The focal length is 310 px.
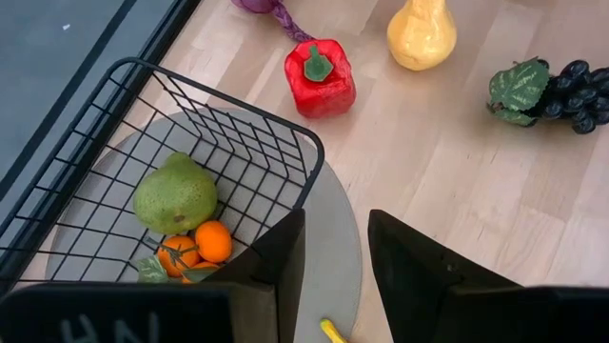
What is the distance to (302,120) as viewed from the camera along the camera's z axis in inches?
14.90

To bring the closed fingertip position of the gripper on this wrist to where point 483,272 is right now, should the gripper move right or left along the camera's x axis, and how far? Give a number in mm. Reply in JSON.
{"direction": "right", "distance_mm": 27}

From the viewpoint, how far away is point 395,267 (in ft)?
0.267

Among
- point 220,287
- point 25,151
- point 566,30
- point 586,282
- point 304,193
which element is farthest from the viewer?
point 25,151

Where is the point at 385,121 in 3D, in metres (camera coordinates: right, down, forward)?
(0.092, -0.062, 0.362)

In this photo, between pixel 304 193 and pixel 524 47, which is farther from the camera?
pixel 524 47

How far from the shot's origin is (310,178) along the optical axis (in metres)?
0.222

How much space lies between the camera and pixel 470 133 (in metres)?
0.341

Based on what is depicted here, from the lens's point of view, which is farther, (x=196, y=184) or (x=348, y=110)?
(x=348, y=110)

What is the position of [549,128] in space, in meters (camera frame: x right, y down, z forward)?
(0.260, -0.050, 0.327)

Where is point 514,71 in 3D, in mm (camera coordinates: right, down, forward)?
(193, -96, 284)

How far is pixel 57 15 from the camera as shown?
170.0 centimetres

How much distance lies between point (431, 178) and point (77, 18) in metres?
2.109

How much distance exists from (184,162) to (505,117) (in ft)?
1.083

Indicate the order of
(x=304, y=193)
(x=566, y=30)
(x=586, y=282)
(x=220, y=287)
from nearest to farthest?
(x=220, y=287) → (x=304, y=193) → (x=586, y=282) → (x=566, y=30)

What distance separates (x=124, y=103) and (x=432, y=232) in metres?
0.422

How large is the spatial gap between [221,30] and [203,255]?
0.316 metres

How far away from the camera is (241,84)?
0.408m

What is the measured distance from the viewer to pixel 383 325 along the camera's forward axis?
301 mm

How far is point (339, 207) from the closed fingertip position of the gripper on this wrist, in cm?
23.2

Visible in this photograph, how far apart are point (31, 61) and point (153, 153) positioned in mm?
1893

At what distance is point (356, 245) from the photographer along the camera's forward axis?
1.070 ft

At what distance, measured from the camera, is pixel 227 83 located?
0.412m

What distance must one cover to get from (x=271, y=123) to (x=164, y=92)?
170mm

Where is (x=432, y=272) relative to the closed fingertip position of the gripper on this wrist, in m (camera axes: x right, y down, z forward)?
(0.016, 0.001, -0.045)

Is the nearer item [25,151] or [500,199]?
[500,199]

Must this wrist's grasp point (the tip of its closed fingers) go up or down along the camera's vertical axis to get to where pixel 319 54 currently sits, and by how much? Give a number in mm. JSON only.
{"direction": "up", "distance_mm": 136}
